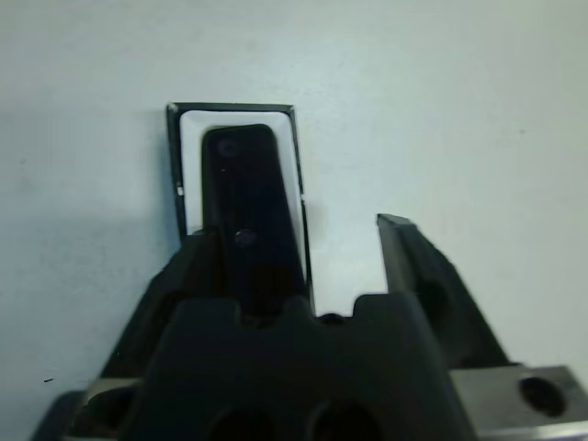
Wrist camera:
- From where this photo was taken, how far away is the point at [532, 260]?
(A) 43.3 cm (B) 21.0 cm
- B
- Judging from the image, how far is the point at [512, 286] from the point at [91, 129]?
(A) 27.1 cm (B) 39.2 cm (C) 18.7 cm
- A
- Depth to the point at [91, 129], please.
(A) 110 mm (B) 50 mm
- A
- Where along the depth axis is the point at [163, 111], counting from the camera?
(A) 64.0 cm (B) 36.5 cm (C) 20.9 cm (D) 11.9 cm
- D
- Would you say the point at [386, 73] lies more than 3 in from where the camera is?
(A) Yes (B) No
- A
